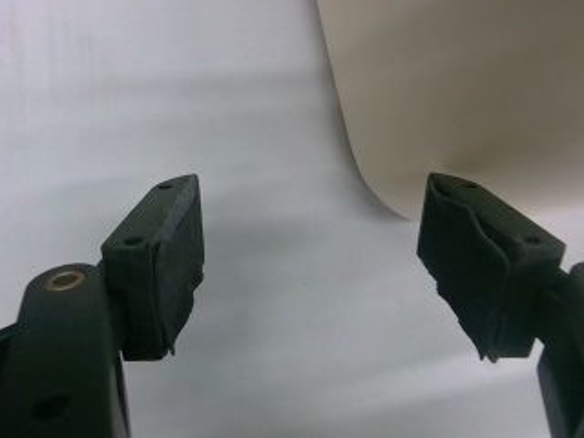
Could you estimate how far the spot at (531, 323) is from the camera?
7.8 centimeters

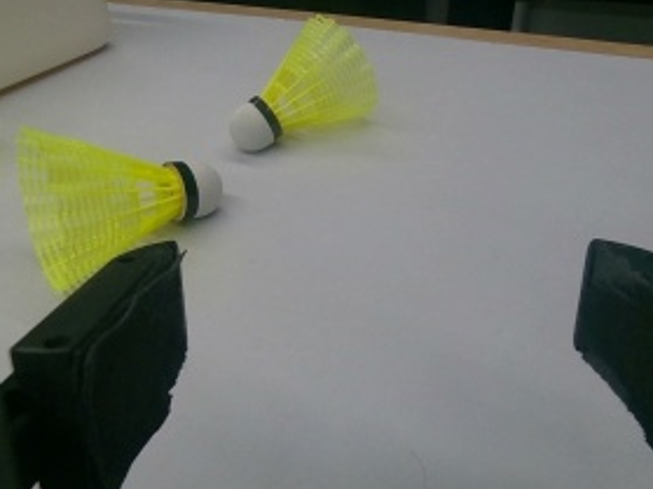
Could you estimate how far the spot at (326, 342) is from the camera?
18.1 centimeters

